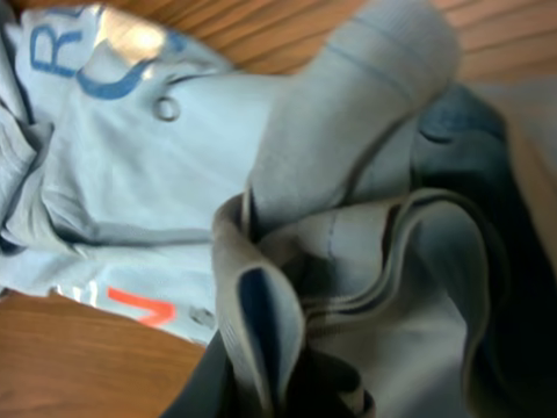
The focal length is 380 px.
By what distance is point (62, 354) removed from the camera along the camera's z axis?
0.298m

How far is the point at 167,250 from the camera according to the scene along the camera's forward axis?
20.3cm

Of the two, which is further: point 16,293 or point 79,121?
point 16,293

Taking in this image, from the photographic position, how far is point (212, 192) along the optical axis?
0.196 m

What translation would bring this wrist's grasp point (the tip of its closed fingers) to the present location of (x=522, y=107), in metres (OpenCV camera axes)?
(0.097, -0.072, 0.050)

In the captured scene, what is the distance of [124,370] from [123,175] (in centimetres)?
16.0

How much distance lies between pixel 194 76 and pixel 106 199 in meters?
0.084

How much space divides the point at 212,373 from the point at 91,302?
0.220 m

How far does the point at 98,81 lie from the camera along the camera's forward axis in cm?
18.0

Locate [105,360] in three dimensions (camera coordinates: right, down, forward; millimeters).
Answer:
(-133, 116, 280)

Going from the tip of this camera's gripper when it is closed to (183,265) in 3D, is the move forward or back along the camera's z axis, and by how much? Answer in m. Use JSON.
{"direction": "forward", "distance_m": 0.110}

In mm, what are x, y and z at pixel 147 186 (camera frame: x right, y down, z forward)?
(-71, -12, 202)

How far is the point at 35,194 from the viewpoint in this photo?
20.2 cm

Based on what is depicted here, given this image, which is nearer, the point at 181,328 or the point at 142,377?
the point at 181,328

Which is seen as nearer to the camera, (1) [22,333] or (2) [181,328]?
(2) [181,328]

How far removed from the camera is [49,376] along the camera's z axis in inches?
12.30

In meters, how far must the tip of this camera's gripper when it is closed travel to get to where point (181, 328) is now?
0.140

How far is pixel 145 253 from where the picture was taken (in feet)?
0.674

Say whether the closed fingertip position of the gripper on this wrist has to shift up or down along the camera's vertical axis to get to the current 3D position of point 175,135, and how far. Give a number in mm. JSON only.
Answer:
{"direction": "up", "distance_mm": 73}

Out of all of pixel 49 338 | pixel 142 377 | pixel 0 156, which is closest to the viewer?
pixel 0 156

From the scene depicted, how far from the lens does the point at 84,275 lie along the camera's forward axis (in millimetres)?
237

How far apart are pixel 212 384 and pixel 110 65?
0.548 ft

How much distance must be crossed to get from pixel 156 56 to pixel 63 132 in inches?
2.69

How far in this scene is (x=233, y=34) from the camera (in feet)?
0.612

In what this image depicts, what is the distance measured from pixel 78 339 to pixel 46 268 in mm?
75

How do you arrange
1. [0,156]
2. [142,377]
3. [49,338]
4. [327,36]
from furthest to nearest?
1. [49,338]
2. [142,377]
3. [0,156]
4. [327,36]

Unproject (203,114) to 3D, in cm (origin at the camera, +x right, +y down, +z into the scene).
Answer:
(-3.8, -4.8, 18.8)
